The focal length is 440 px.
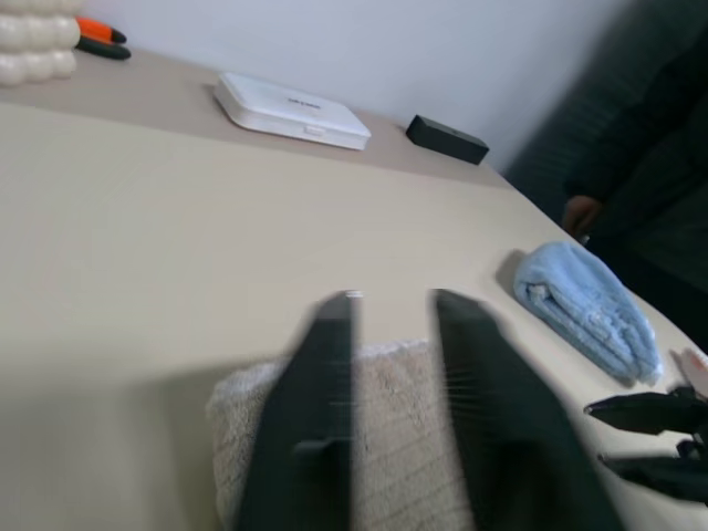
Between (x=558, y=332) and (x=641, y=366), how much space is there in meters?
0.079

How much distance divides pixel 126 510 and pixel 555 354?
37.5 centimetres

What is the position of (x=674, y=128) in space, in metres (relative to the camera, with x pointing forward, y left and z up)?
(0.806, -0.601, 0.260)

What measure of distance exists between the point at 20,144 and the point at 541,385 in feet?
1.140

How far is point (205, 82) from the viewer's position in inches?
20.24

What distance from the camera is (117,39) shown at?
0.466 meters

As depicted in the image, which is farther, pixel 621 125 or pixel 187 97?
pixel 621 125

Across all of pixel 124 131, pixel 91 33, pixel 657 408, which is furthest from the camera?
pixel 91 33

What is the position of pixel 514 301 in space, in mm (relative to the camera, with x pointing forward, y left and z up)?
(456, -169, -36)

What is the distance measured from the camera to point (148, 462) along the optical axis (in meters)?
0.171

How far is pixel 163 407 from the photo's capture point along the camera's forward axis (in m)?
0.192

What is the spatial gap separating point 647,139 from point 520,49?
29.8 cm

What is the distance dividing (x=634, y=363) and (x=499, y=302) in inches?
5.54

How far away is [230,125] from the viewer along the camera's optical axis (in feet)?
1.504

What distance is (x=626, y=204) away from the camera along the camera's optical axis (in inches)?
32.59

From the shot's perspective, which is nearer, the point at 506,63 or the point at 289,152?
the point at 289,152

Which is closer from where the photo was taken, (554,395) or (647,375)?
(554,395)

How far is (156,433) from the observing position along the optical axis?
0.182 m

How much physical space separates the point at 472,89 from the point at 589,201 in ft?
1.069

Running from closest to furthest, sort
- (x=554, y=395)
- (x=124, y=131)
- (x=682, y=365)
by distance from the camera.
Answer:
(x=554, y=395)
(x=124, y=131)
(x=682, y=365)

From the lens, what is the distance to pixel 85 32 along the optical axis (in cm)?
43.6

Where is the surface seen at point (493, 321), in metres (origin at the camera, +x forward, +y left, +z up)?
(0.084, -0.027, -0.010)

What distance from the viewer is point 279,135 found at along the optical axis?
1.615ft
